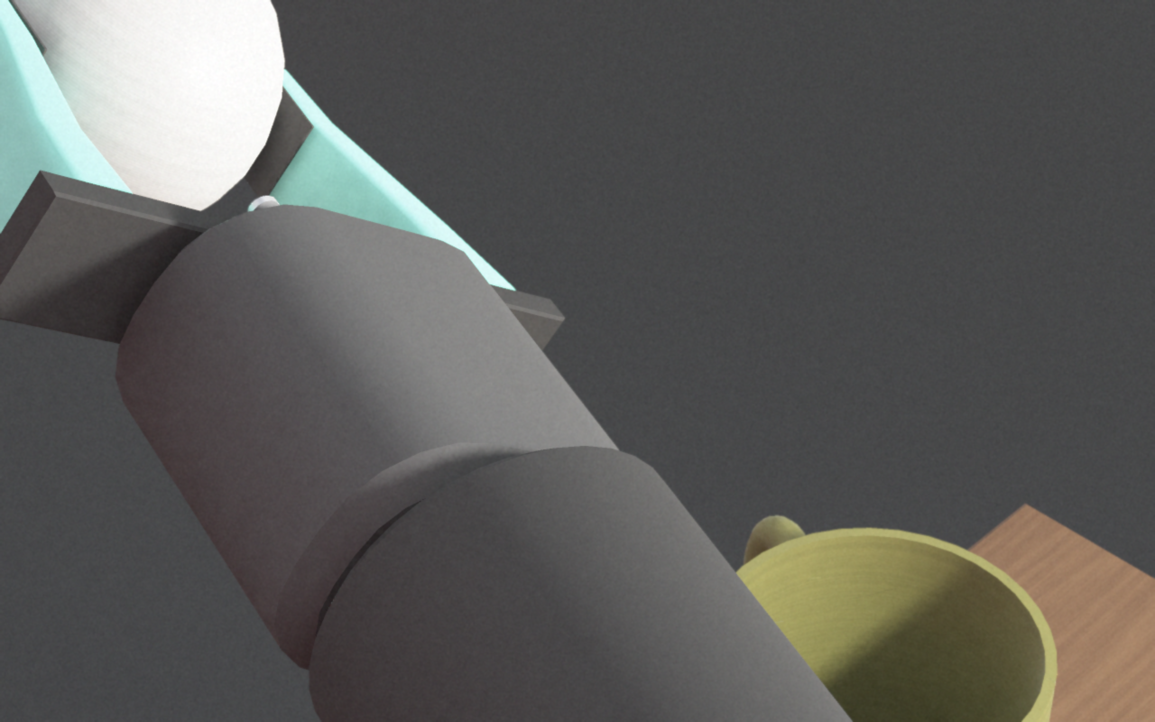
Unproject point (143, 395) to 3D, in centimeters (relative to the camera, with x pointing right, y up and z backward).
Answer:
(-6.4, -0.5, -45.5)

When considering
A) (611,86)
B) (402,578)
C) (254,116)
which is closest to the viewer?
(402,578)

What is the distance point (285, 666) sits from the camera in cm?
180.9

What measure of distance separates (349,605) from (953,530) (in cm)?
151.6

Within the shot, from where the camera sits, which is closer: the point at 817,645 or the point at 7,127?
the point at 7,127

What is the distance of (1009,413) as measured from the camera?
6.552ft

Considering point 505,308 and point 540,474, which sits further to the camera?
point 505,308

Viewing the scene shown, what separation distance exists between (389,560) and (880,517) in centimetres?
151.8

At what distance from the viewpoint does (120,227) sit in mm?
450

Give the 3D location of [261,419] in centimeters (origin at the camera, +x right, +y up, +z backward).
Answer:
(-4.4, -0.8, -43.4)

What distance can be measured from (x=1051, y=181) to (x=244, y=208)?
567 millimetres

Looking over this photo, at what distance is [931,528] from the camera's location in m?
1.912

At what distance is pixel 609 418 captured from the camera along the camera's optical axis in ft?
6.516

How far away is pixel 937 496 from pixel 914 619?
108.5 centimetres

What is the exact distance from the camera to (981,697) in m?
0.857

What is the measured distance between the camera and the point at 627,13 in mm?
2349

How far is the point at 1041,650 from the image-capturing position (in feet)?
2.663

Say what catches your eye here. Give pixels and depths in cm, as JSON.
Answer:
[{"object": "mug", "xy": [904, 624], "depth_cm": 85.9}]
